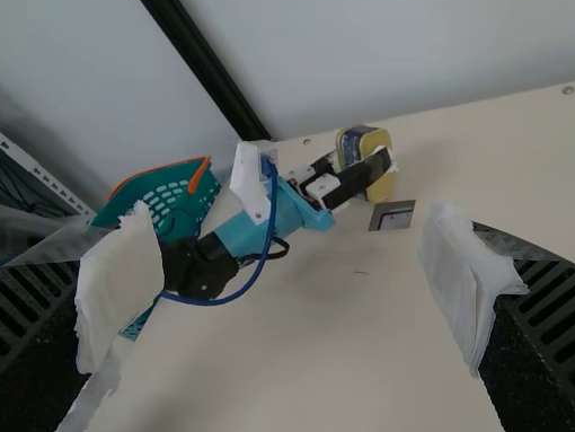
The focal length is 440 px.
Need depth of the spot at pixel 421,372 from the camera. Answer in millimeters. 447 millimeters.
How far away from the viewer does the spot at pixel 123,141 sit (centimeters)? 119.9 centimeters.
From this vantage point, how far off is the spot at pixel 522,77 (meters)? 0.662 meters.
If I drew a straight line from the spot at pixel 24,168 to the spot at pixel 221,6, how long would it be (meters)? 0.786 meters.
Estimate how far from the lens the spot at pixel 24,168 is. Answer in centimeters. 123.3 centimeters.
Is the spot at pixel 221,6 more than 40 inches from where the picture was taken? No.
